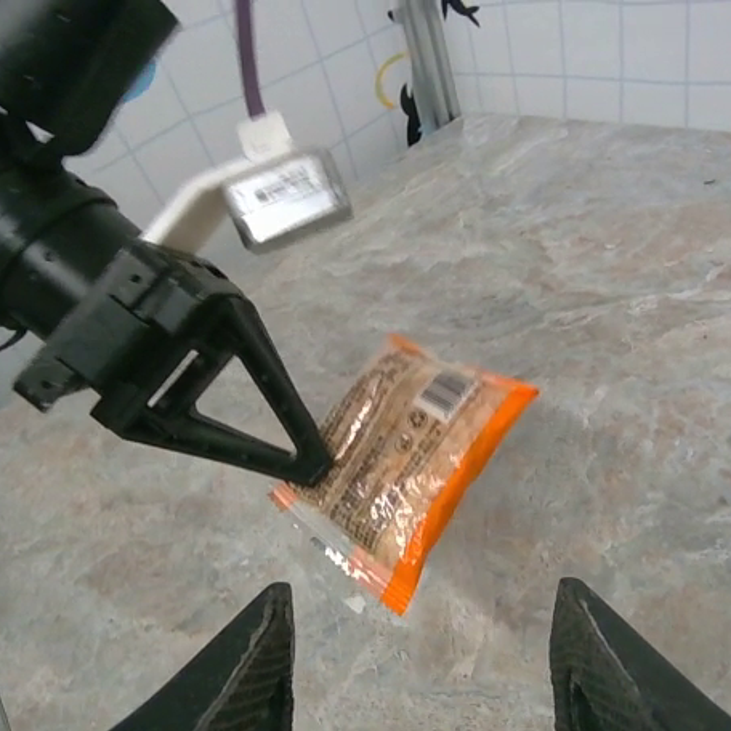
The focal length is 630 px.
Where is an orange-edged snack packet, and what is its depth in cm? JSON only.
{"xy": [406, 457], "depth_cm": 24.5}
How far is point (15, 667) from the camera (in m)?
0.34
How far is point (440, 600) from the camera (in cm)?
30.7
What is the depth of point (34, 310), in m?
0.22
